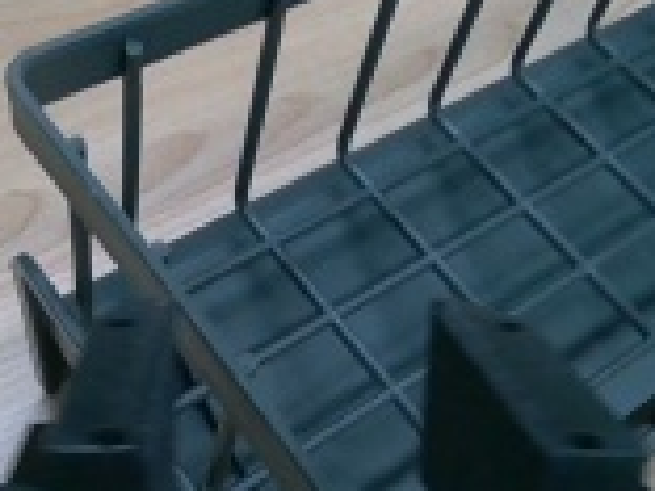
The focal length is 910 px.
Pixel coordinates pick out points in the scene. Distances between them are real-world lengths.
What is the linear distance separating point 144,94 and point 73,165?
152 mm

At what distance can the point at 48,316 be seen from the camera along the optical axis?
166 mm

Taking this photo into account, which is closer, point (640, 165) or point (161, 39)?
point (161, 39)

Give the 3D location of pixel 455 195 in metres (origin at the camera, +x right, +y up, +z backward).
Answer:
(0.031, 0.012, -0.236)

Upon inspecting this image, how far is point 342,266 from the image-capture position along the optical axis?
8.40 inches

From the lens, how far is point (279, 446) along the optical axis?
0.101 meters

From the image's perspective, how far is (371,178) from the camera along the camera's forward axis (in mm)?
228

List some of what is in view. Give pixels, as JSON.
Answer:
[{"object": "grey wire basket", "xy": [585, 216]}]

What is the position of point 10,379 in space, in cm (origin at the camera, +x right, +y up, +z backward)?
(-7.4, -3.1, -20.5)

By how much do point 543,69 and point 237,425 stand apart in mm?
204

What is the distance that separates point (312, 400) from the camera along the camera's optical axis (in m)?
0.190

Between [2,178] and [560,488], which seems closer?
[560,488]

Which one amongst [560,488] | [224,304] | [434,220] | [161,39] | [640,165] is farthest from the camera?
[640,165]

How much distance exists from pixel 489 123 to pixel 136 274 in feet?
0.565

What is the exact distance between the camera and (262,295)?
0.200 m

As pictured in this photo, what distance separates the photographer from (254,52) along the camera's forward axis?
0.281 m

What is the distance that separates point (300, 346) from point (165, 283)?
10.5cm

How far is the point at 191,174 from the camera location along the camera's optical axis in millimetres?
248
